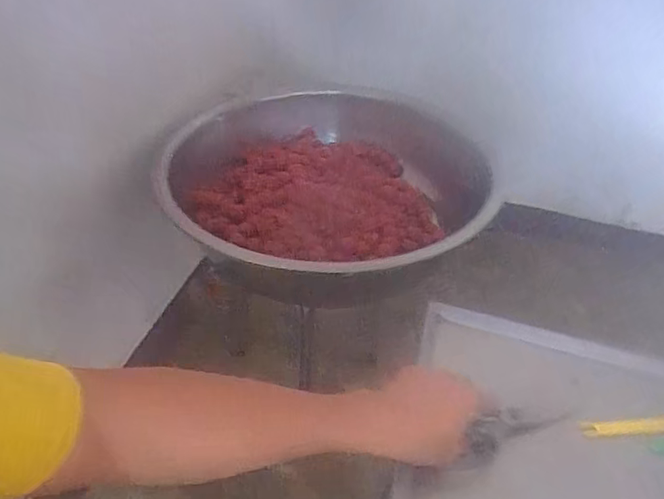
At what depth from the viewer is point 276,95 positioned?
4.160 feet

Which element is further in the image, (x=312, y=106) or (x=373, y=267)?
(x=312, y=106)

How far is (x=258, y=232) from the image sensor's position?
106.7cm

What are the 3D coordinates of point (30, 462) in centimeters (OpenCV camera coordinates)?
(-18.5, 13.1, 31.0)

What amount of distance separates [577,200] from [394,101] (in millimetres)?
896

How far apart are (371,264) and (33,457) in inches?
23.82

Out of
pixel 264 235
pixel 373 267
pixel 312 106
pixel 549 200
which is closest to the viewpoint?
pixel 373 267

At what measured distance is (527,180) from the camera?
1.750 metres

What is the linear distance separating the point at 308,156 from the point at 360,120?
23.3cm

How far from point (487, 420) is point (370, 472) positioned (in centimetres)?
76.8

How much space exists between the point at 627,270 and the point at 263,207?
54.78 inches

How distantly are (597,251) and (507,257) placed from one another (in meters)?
0.317

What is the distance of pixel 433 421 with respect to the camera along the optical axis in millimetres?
435

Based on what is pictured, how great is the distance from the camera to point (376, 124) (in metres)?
1.378

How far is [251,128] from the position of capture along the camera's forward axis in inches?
51.55

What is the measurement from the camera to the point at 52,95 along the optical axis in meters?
0.829

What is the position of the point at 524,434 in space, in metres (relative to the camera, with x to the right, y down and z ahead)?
(0.200, 0.191, 0.523)

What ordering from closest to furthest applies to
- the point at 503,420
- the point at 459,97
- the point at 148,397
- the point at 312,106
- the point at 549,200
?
the point at 148,397, the point at 503,420, the point at 312,106, the point at 459,97, the point at 549,200

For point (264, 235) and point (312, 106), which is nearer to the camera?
point (264, 235)

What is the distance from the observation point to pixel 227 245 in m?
0.863

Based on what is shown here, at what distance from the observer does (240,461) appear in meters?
0.393

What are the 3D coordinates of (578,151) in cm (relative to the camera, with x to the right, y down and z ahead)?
(84.6, -33.5, 173.7)

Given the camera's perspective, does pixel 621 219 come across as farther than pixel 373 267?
Yes
